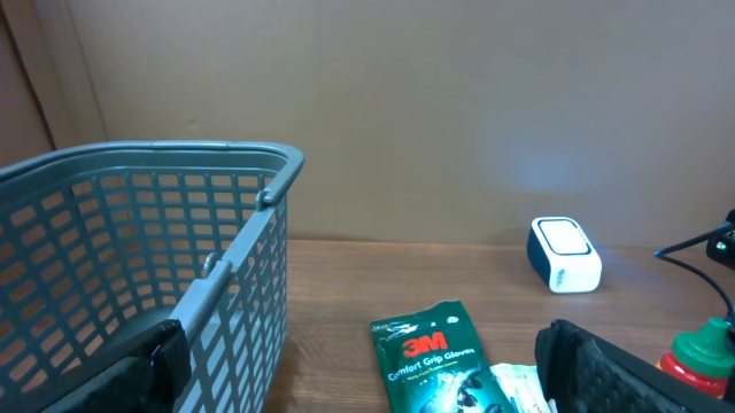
finger-to-crinkled green glove packet at (434, 368) gap: 0.399 m
Wrist image vertical direction from the gripper axis for the bottle at (697, 360): down
gripper approach offset of the bottle at (697, 360): 0.157 m
the bottle at (697, 360) left-right relation to gripper: right
